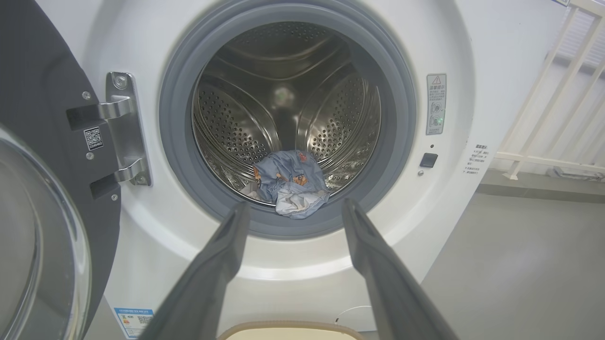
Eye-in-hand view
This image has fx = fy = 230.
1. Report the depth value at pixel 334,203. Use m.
Pixel 334,203 lies at roughly 0.420 metres from the camera.
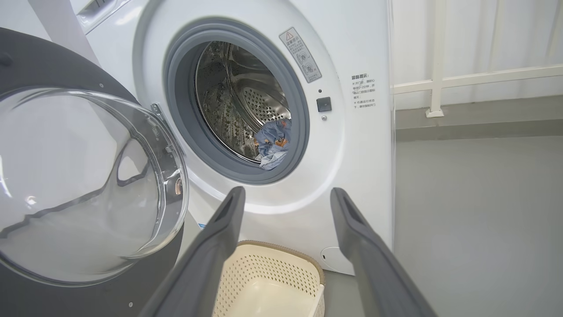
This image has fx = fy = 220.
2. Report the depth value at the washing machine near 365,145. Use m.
The washing machine near 365,145 lies at roughly 0.343 metres from the camera.
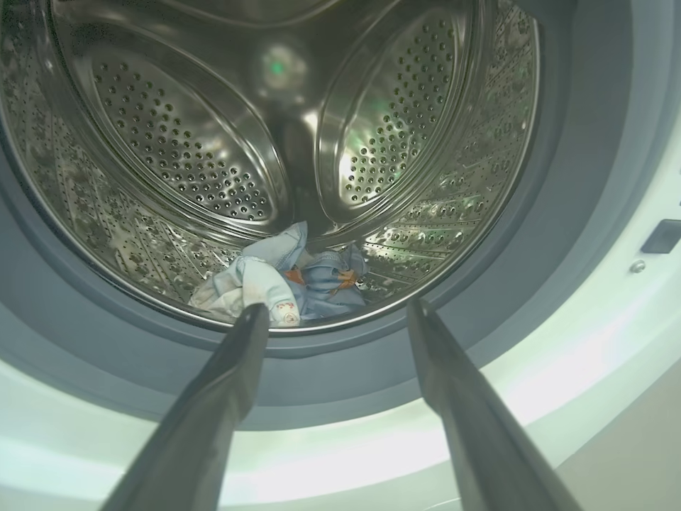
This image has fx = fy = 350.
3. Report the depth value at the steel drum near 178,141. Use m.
The steel drum near 178,141 lies at roughly 0.465 metres from the camera.
